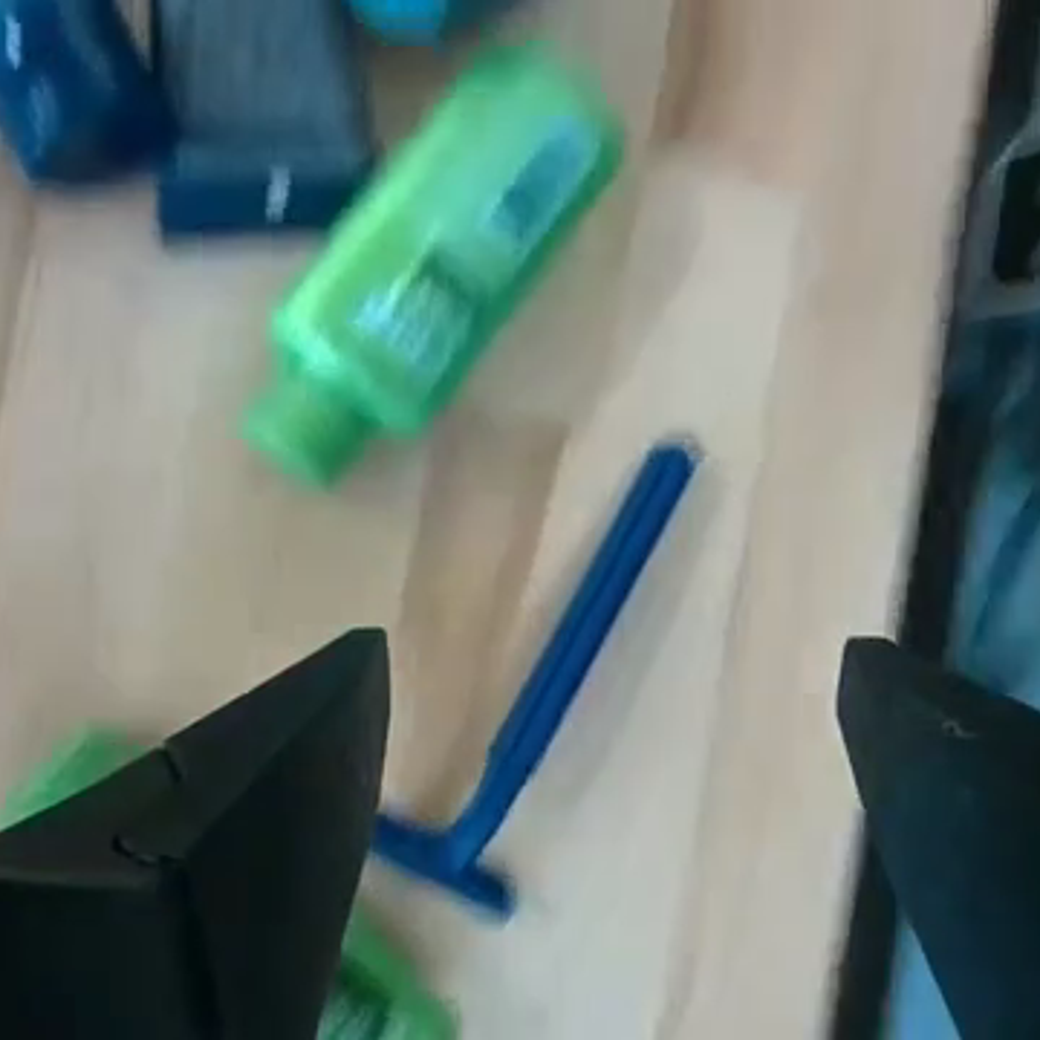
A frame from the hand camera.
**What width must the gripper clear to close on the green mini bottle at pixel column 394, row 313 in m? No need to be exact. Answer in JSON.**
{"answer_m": 0.04}

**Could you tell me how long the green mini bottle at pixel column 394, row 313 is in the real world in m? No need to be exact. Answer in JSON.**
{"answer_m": 0.10}

